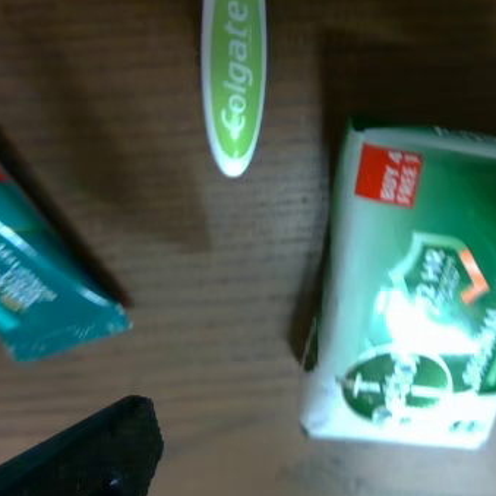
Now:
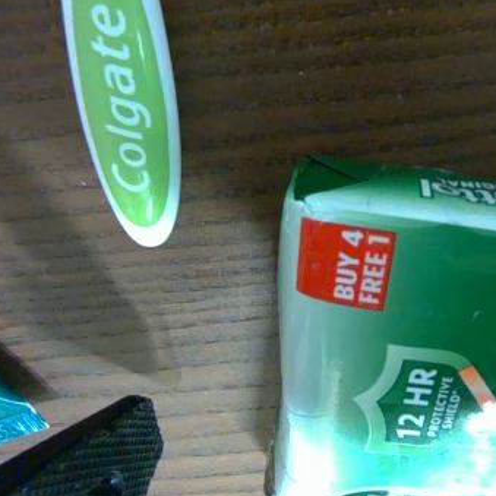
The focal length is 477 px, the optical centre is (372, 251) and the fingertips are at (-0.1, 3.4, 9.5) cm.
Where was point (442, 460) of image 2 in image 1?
[444, 323]
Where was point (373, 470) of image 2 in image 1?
[396, 331]
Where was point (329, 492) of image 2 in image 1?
[363, 351]
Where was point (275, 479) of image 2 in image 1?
[319, 350]
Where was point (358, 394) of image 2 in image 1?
[390, 270]
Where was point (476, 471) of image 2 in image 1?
[467, 333]
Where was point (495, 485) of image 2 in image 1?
[479, 344]
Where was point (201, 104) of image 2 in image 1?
[279, 73]
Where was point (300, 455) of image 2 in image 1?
[344, 321]
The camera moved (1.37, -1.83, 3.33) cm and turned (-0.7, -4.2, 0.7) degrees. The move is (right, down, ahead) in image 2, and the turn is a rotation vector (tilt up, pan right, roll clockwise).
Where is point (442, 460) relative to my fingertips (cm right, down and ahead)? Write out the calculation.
Same point in image 1: (444, 323)
Lens distortion: small
Without the rotation = (444, 323) rotated by (0.7, 4.2, -0.7) degrees = (481, 317)
Parallax in y = 317 - 460 = -143 px
Pixels from centre = 317 - 251 = 66 px
Depth = (focal length * move down - pixels from centre * move ahead) / parallax = (477 * (-1.83) - 66 * 3.33) / (-143) = (-872.91 - 219.78) / (-143) = -1092.69 / (-143) = 7.6 cm
Right of the camera = (x - centre x) * depth / focal length = (442 - 372) * 7.6 / 477 = 1.1 cm
Down from the camera = (y - centre y) * depth / focal length = (460 - 251) * 7.6 / 477 = 3.3 cm
Offset = (right, down, depth) - fingertips = (1.1, 3.3, 7.6) - (-0.1, 3.4, 9.5) = (1.2, -0.1, -1.9) cm
Between the fingers? yes
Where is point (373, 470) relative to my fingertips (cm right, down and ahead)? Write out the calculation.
Same point in image 1: (396, 331)
Lens distortion: small
Without the rotation = (396, 331) rotated by (0.7, 4.2, -0.7) degrees = (432, 325)
Parallax in y = 325 - 470 = -145 px
Pixels from centre = 325 - 251 = 74 px
Depth = (focal length * move down - pixels from centre * move ahead) / parallax = (477 * (-1.83) - 74 * 3.33) / (-145) = (-872.91 - 246.42) / (-145) = -1119.33 / (-145) = 7.7 cm
Right of the camera = (x - centre x) * depth / focal length = (373 - 372) * 7.7 / 477 = 0.0 cm
Down from the camera = (y - centre y) * depth / focal length = (470 - 251) * 7.7 / 477 = 3.5 cm
Offset = (right, down, depth) - fingertips = (0.0, 3.5, 7.7) - (-0.1, 3.4, 9.5) = (0.1, 0.1, -1.8) cm
Between the fingers? yes
